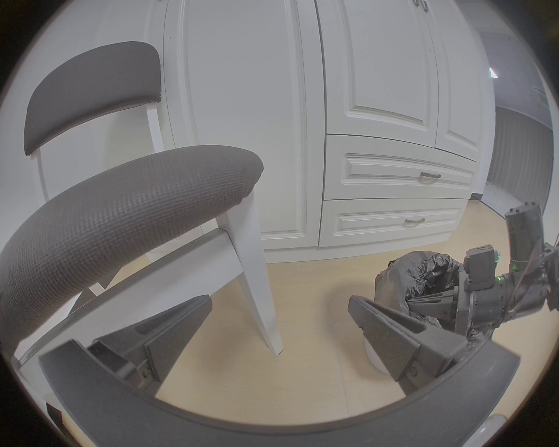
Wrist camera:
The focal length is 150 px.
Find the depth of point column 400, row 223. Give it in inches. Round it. Its depth is about 19 in.
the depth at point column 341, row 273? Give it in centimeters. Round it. Looks like 52 cm.
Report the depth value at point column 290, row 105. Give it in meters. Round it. It's about 0.30 m away.
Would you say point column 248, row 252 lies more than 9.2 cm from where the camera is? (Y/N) Y
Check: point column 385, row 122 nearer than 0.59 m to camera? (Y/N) Y
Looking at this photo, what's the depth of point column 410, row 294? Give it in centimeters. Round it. It's 18 cm away.
